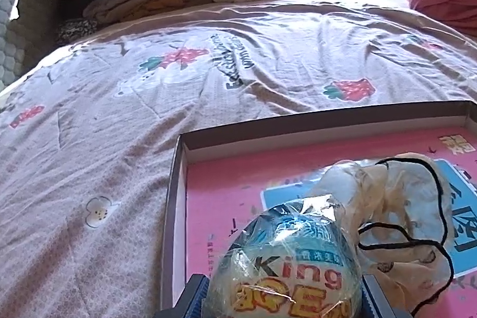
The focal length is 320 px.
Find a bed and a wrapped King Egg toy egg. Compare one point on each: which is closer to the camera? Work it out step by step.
Bed: pixel (93, 112), depth ≈ 35.8 cm
Wrapped King Egg toy egg: pixel (286, 310), depth ≈ 8.4 cm
Compare the depths: 8.4 < 35.8
Closer: wrapped King Egg toy egg
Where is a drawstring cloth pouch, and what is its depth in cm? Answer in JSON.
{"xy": [401, 216], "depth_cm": 13.8}
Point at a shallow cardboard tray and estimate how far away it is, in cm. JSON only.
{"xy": [323, 117], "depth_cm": 28.4}
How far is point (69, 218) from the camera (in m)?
0.219
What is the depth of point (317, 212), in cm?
12.2
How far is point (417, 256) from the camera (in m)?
0.130
